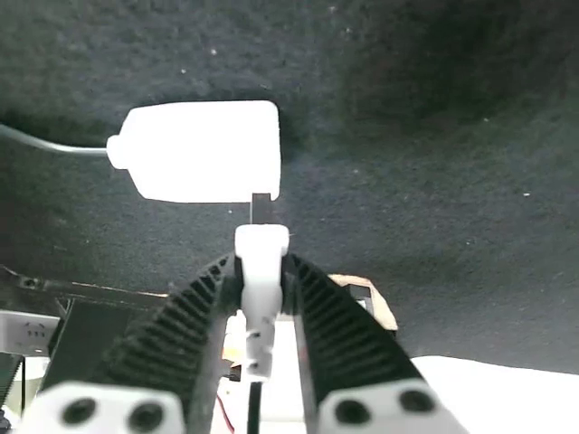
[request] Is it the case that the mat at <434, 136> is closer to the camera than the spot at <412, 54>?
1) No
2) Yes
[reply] 1)
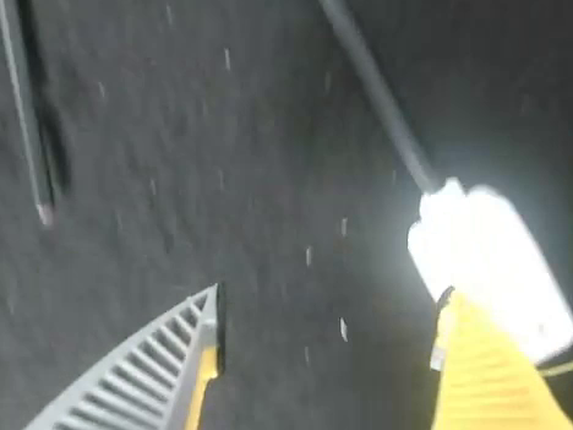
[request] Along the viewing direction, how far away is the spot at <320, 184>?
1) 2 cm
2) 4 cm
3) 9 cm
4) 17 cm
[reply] 4)
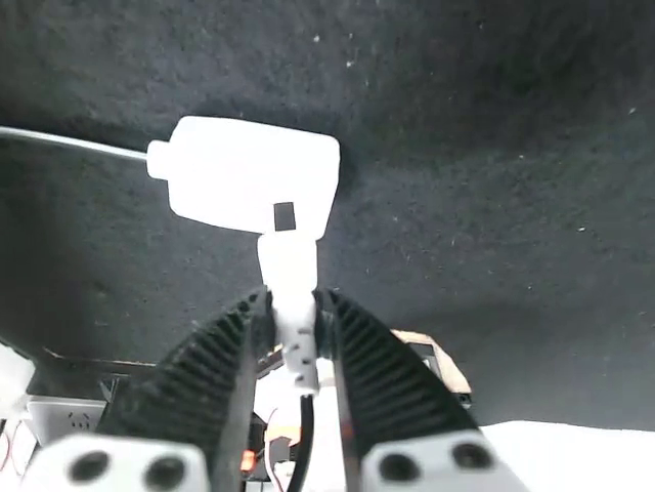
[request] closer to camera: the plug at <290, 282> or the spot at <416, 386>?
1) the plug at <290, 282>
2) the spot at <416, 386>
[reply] 2)
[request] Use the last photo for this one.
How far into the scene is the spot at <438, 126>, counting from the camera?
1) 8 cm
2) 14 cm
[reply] 2)
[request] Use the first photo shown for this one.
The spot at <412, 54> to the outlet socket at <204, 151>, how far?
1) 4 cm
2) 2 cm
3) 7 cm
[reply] 3)
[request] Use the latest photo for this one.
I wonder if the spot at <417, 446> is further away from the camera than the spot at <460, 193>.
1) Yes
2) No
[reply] 2)
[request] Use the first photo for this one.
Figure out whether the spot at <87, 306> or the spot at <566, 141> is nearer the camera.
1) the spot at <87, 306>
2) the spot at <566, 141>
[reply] 2)
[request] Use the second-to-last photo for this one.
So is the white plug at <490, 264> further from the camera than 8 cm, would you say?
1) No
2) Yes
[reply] 2)
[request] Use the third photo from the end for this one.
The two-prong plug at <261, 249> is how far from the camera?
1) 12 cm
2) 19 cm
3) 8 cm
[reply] 1)
